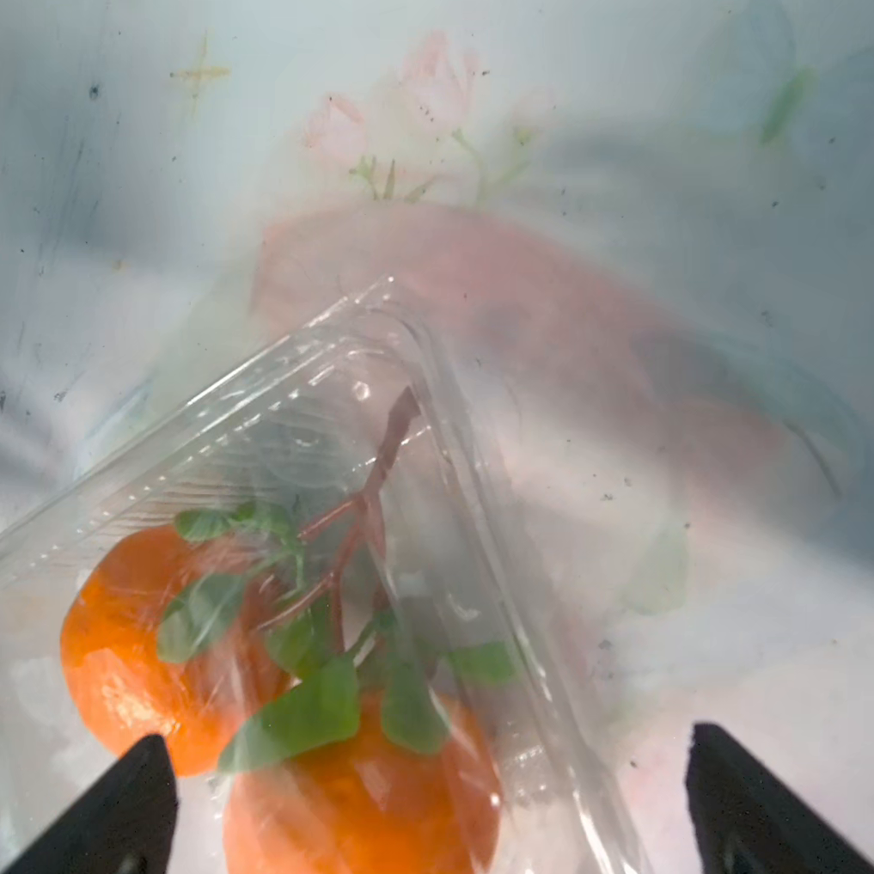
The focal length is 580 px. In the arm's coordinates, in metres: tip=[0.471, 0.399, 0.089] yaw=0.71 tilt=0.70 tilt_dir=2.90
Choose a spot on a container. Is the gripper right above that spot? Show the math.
Container: pixel (410, 757)
Where the gripper would land: (534, 645)
Offset right in the image ≈ -0.017 m
Offset up in the image ≈ -0.015 m
Image right, in the arm's axes = (cos(yaw), sin(yaw)) = (cos(0.71), sin(0.71)) = (0.758, 0.652)
Image up, in the arm's axes = (-sin(yaw), cos(yaw)) = (-0.652, 0.758)
Move = offset right × image right + offset up × image up = -0.017 × (0.758, 0.652) + (-0.015) × (-0.652, 0.758) = (-0.003, -0.022) m
Goal = tip + move = (0.471, 0.399) + (-0.003, -0.022) = (0.468, 0.377) m
Distance to move = √((-0.003)² + (-0.022)²) = 0.022 m
Lined up (within 0.02 m)? 0.022 ≥ 0.02, so no
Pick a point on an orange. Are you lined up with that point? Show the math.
Orange: pixel (135, 696)
Where the gripper would land: (534, 645)
Offset right in the image ≈ -0.084 m
Offset up in the image ≈ -0.008 m
Image right, in the arm's axes = (cos(yaw), sin(yaw)) = (cos(0.71), sin(0.71)) = (0.758, 0.652)
Image up, in the arm's axes = (-sin(yaw), cos(yaw)) = (-0.652, 0.758)
Move = offset right × image right + offset up × image up = -0.084 × (0.758, 0.652) + (-0.008) × (-0.652, 0.758) = (-0.058, -0.061) m
Goal = tip + move = (0.471, 0.399) + (-0.058, -0.061) = (0.413, 0.338) m
Distance to move = √((-0.058)² + (-0.061)²) = 0.084 m
Lined up (within 0.02 m)? 0.084 ≥ 0.02, so no
